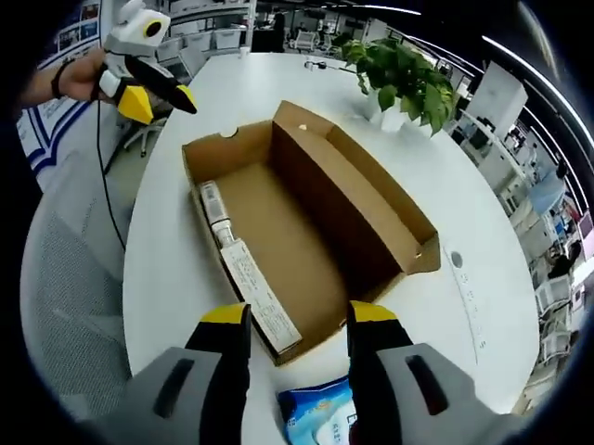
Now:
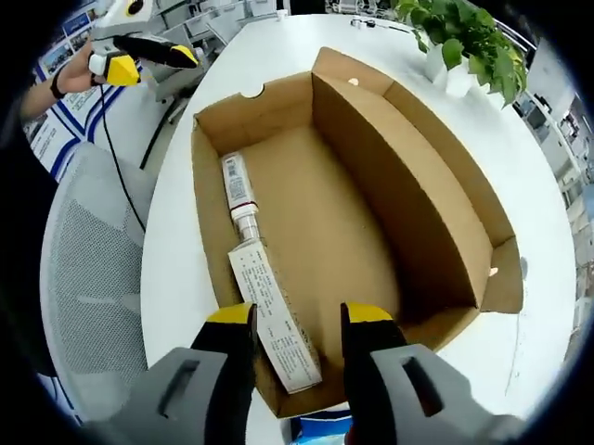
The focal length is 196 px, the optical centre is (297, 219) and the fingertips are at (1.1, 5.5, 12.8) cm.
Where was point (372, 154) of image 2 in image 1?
[316, 183]
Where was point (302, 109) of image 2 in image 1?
[263, 149]
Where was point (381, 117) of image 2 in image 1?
[323, 155]
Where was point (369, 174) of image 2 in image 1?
[314, 197]
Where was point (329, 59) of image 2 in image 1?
[286, 111]
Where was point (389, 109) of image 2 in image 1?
[329, 149]
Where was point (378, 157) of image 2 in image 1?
[319, 185]
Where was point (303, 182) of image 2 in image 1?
[264, 204]
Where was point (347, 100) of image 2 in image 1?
[297, 143]
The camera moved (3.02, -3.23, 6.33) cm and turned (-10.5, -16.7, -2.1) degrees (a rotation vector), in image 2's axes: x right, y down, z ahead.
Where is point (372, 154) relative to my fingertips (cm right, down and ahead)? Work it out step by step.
Match in image 1: (316, 183)
Lens distortion: too large to triangulate
Depth ≈ 16.3 cm
Right of the camera ≈ 6.8 cm
Down from the camera ≈ -6.0 cm
From the fingertips = (right, down, depth) - fingertips = (6.8, -6.0, 16.3) - (1.1, 5.5, 12.8) = (5.7, -11.5, 3.5) cm
Between the fingers? no
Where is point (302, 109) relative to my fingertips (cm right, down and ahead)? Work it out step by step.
Match in image 1: (263, 149)
Lens distortion: too large to triangulate
Depth ≈ 23.1 cm
Right of the camera ≈ 0.6 cm
Down from the camera ≈ -14.6 cm
From the fingertips = (right, down, depth) - fingertips = (0.6, -14.6, 23.1) - (1.1, 5.5, 12.8) = (-0.5, -20.1, 10.3) cm
Between the fingers? no
